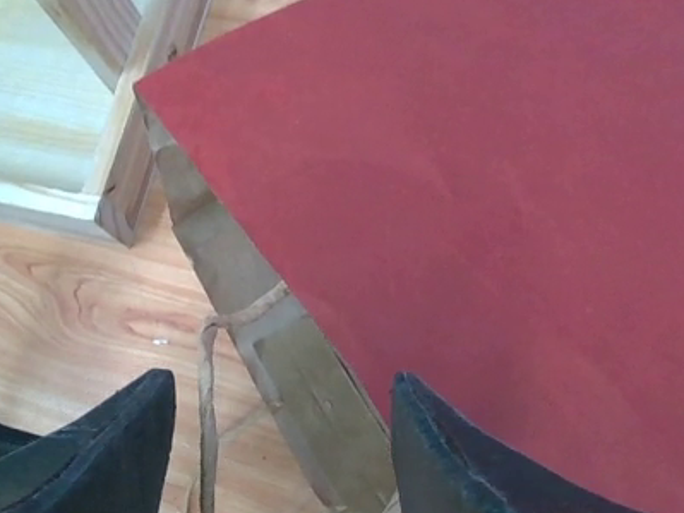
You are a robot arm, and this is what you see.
Of the point at (486,246) and the point at (667,76), the one sitting further away is the point at (667,76).
The camera is separated from the point at (100,505) by 3.6 in.
Taking depth into account, the point at (100,505) and the point at (486,246) are 6.4 in apart.
Between the point at (0,359) and the point at (599,254), the one lying at greater depth is the point at (0,359).
Between the point at (362,460) and the point at (120,512), the nearer to the camera turns out to be the point at (120,512).
